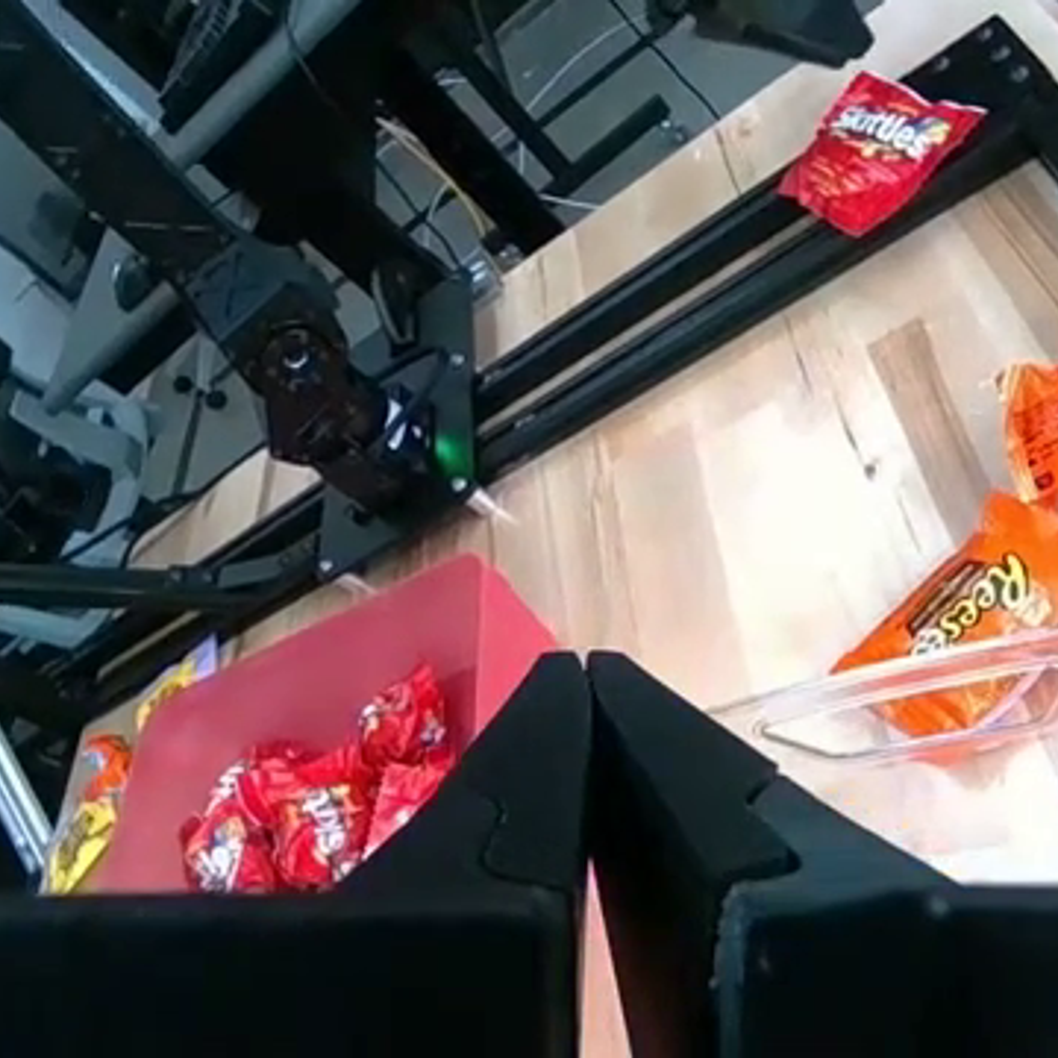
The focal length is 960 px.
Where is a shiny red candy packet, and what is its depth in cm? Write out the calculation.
Pixel: (404, 718)
Opposite edges: (359, 724), (446, 709)
Span in the image = sqrt((446 - 359)**2 + (724 - 709)**2) = 88 px
Actual span ~ 4.4 cm
Depth = focal length * actual span / span in the image = 960 * 4.4 / 88 = 48.0 cm
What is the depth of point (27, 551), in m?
0.629
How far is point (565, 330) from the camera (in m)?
0.545
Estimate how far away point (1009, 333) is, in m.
0.373
